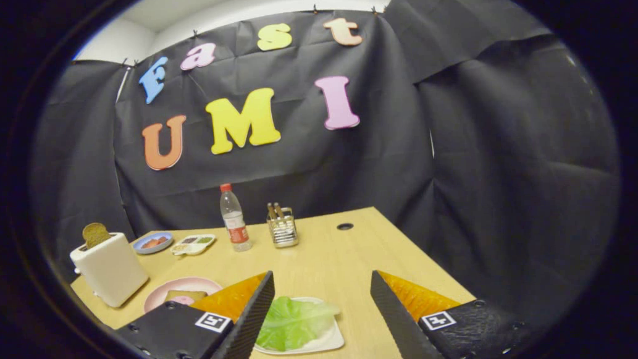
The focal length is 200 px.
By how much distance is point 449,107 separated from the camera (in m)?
0.662

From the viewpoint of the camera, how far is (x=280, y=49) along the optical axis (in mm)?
845

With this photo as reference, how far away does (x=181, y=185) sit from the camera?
0.869 metres

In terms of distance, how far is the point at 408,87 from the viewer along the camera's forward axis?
2.792 ft

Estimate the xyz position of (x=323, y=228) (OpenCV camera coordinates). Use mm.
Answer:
(13, 184, 639)

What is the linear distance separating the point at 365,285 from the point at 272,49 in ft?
4.007

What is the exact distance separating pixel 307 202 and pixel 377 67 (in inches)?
35.27

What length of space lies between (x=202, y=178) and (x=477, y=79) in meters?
1.305

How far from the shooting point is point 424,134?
0.879 m

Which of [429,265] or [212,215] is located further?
[212,215]

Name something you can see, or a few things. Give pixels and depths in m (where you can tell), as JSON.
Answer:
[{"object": "pink plate", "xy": [186, 284], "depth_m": 0.318}, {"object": "leafy greens", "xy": [294, 322], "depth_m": 0.204}, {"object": "water bottle", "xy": [235, 217]}, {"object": "blue dish", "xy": [152, 242]}, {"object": "wooden table", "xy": [329, 254], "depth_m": 0.465}, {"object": "white square tray", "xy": [329, 342]}]

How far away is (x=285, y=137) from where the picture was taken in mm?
915

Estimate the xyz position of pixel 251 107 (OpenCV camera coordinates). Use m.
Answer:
(-0.338, -0.409, 0.884)

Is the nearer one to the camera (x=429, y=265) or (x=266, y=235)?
(x=429, y=265)

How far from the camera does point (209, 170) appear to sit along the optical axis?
35.09 inches

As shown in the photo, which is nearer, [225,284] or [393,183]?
[225,284]

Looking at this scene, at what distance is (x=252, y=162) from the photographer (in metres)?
0.913

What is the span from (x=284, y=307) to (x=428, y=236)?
0.972m
